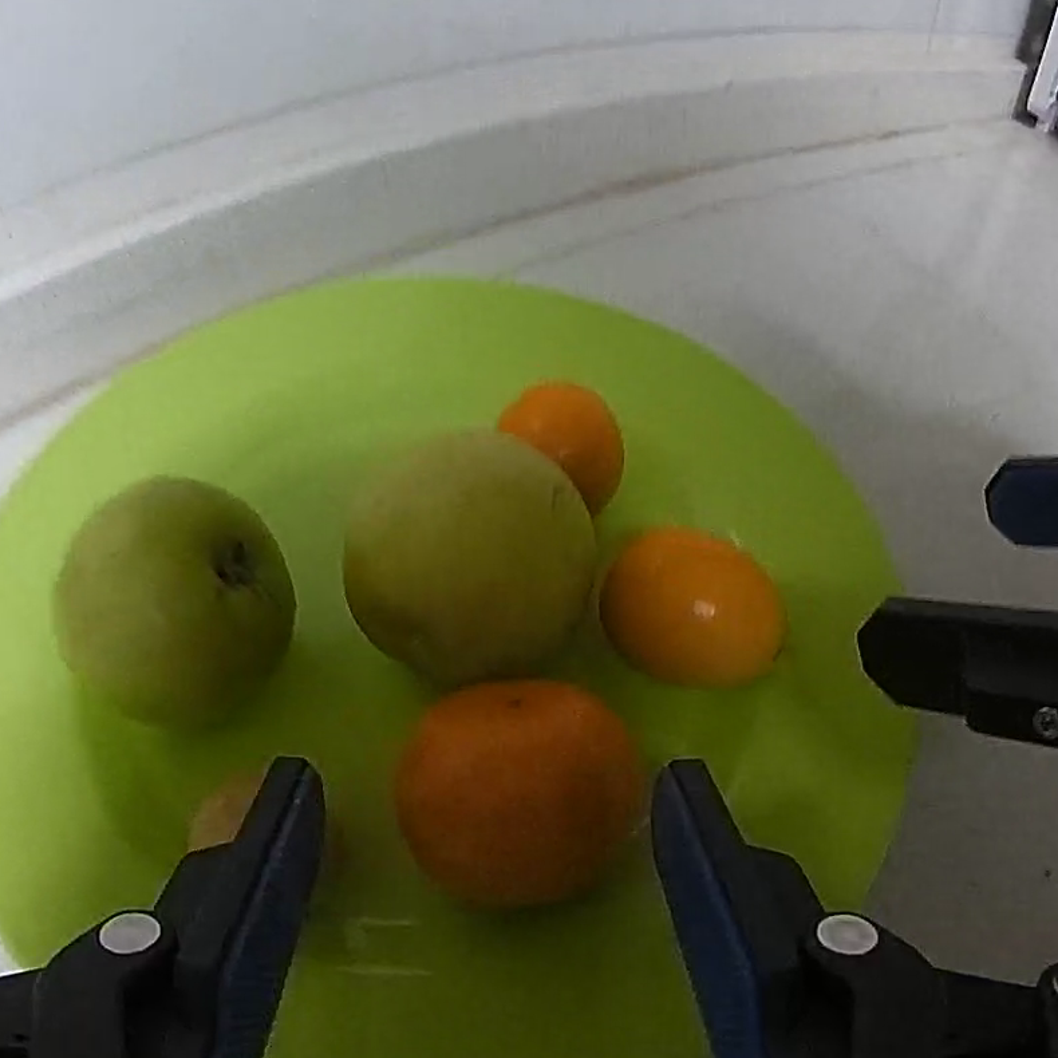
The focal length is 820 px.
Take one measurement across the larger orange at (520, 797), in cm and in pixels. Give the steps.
Real span ≈ 3.8 cm
Edge pixels: (506, 681), (534, 908)
Apparent span = √((534 - 506)² + (908 - 681)²) = 229 px
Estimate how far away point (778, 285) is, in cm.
27.8
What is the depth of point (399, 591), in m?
0.148
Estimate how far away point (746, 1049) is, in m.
0.069
